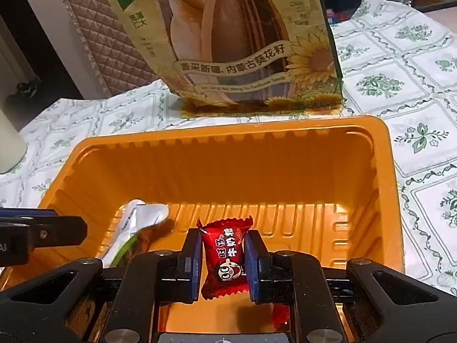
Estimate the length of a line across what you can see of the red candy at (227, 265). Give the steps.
Actual size ≈ 3.1 cm
Endpoints: (225, 219), (229, 295)
Apparent size = √((229 - 225)² + (295 - 219)²) = 76 px
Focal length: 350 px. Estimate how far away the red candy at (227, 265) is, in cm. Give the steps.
Depth = focal length × actual size / apparent size = 350 × 3.1 / 76 = 14.3 cm
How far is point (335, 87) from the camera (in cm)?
32.2
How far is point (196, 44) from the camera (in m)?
0.316
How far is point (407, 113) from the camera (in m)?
0.306
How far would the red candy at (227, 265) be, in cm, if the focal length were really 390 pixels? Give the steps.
Depth = focal length × actual size / apparent size = 390 × 3.1 / 76 = 15.9 cm
